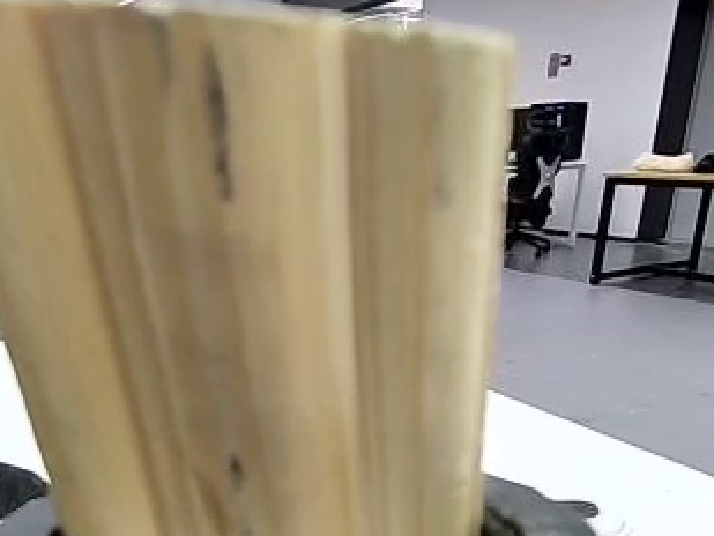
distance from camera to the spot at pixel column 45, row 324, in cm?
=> 6.0 cm.
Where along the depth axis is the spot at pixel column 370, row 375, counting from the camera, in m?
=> 0.063 m.
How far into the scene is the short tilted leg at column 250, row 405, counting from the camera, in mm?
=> 60 mm.
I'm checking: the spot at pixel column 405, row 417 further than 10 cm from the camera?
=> No.
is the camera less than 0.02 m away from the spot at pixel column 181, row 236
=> No.
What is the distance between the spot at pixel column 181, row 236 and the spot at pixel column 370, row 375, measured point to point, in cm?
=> 2.0 cm.
